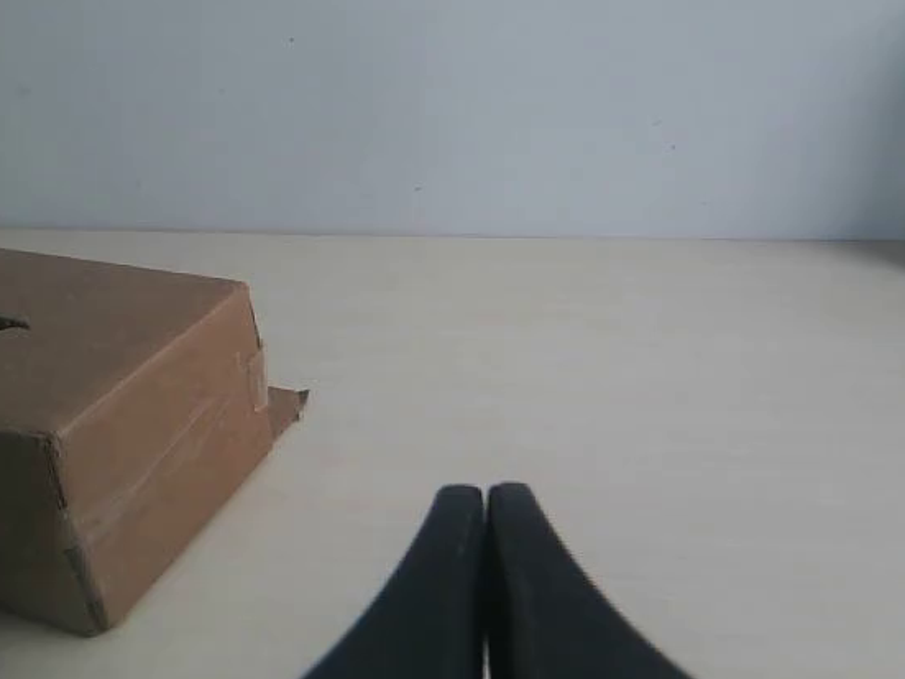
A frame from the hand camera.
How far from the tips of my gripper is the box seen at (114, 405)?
25.8 cm
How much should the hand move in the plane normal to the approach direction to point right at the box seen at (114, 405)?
left: 14.6 cm; down: 7.4 cm
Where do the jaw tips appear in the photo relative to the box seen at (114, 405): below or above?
below
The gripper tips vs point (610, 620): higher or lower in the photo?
higher
